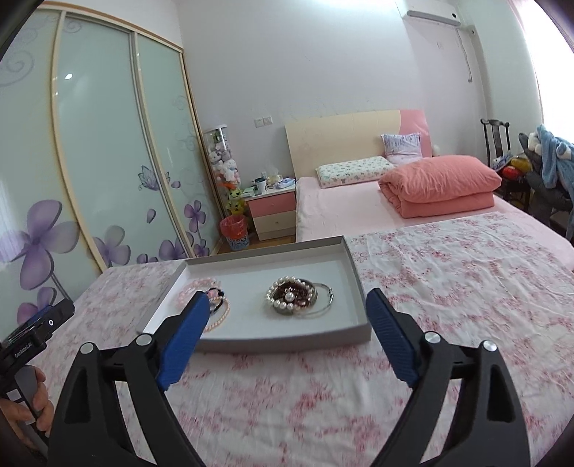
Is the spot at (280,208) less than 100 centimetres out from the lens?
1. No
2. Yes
1
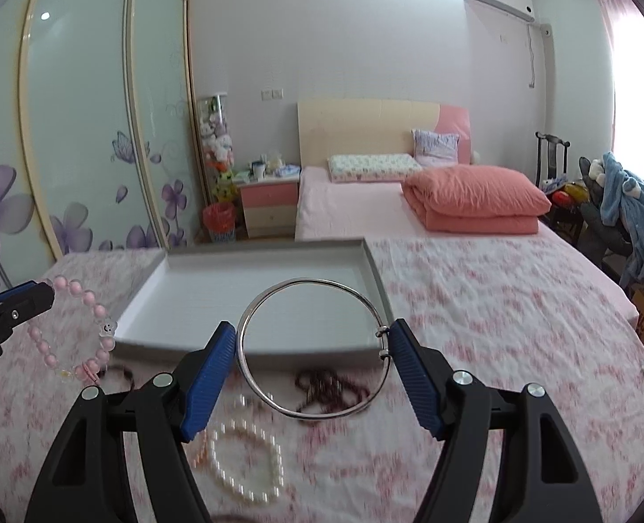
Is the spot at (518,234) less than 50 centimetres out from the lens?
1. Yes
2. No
2
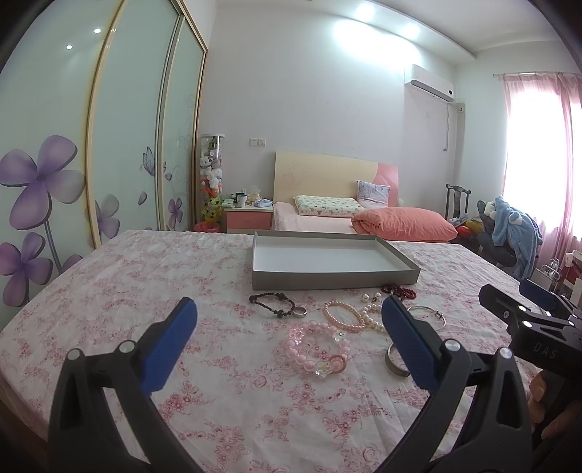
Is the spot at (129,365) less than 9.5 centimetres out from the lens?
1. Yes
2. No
1
